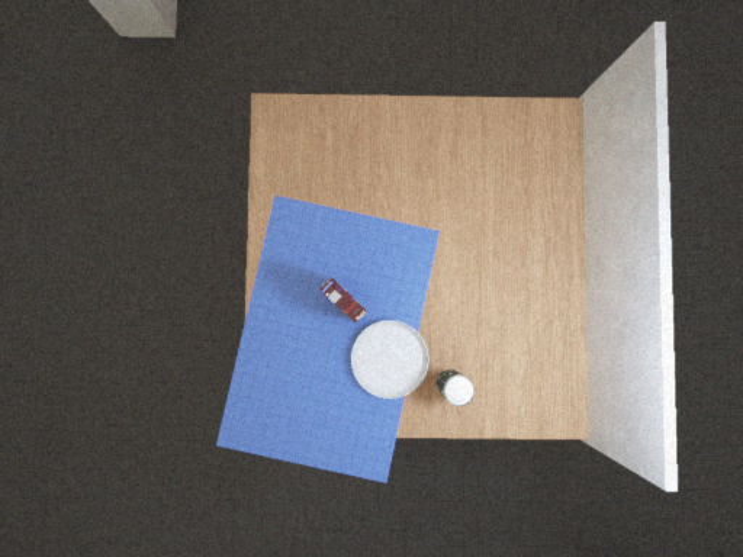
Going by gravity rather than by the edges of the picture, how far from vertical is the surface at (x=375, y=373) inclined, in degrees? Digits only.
90
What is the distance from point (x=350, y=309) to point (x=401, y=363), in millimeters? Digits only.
219
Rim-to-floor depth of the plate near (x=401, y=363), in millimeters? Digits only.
16
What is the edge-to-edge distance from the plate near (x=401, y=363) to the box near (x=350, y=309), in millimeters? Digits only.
25
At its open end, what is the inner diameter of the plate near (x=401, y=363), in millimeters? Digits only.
176
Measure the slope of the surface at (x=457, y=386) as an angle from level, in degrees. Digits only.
1
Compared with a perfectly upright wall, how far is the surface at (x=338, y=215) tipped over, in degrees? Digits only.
88
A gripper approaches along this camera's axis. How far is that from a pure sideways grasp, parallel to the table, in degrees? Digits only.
86
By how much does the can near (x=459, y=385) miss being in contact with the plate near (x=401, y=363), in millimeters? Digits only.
31
